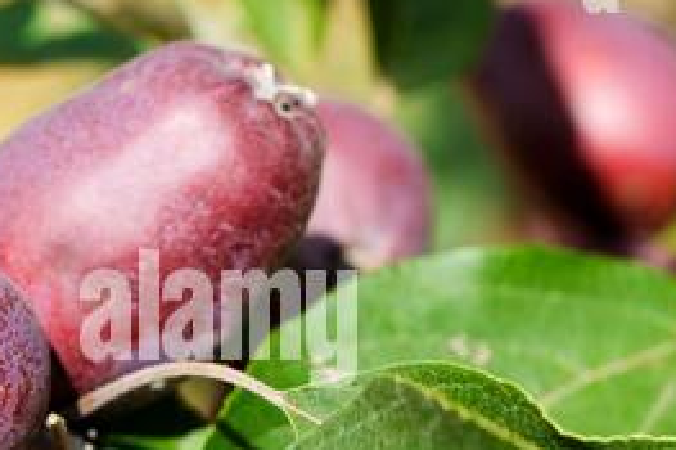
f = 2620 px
Input: Depth-wise, the blurred apple in background @ [600, 111] or the apple stem @ [183, 371]: which comes first?
A: the apple stem
B: the blurred apple in background
Output: A
Input: Measure longest side of the apple stem @ [183, 371].
A: 25mm
B: 53mm
Output: A
Input: Camera distance of the dark red crab apple @ [145, 189]?
A: 1363mm
B: 460mm
C: 792mm
D: 267mm
Output: D
Input: Work out how far the green leaf @ [502, 335] is from the camera's viewpoint.
A: 634mm
B: 1267mm
C: 2532mm
D: 317mm
Output: D
